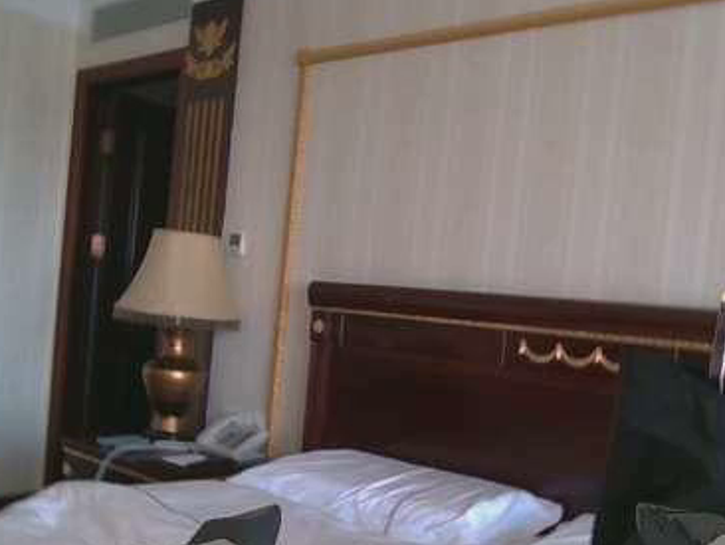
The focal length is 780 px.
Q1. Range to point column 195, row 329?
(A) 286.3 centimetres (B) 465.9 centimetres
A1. A

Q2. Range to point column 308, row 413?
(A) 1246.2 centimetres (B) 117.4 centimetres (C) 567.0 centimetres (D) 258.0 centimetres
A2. D

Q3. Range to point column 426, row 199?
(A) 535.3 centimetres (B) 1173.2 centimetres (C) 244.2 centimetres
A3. C

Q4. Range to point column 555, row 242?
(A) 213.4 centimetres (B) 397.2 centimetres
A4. A

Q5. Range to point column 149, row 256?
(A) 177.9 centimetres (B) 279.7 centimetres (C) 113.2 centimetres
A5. B

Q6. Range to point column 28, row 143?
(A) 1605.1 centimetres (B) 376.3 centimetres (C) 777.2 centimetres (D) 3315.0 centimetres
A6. B

